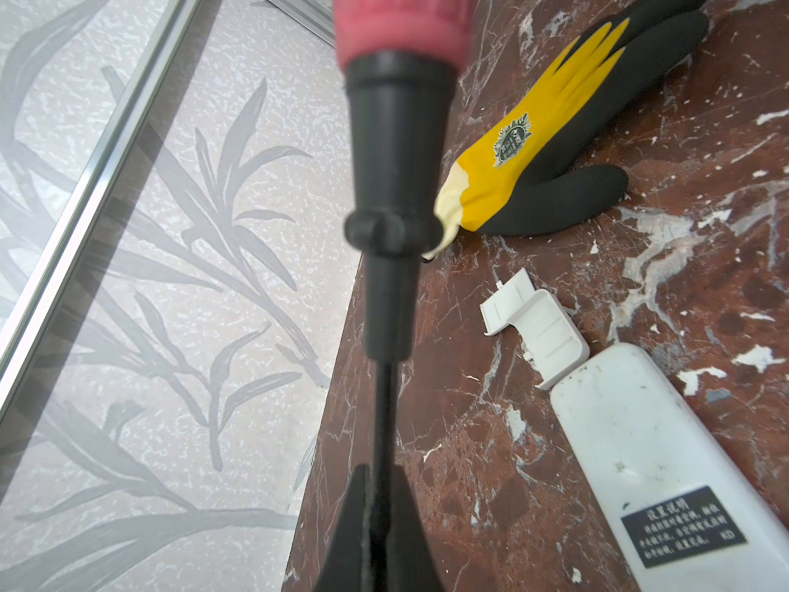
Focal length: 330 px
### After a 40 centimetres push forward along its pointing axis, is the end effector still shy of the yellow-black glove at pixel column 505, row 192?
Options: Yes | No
No

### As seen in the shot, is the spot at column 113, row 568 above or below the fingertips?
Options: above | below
below

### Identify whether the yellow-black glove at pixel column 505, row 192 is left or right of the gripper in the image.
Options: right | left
right

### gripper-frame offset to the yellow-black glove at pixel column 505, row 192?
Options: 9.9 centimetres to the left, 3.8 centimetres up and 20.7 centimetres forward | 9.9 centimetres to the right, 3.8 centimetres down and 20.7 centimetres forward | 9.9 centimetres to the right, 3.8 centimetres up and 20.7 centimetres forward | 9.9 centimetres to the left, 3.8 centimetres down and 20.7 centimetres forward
9.9 centimetres to the right, 3.8 centimetres up and 20.7 centimetres forward

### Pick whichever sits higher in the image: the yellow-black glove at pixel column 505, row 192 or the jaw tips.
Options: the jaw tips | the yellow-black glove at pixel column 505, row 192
the yellow-black glove at pixel column 505, row 192

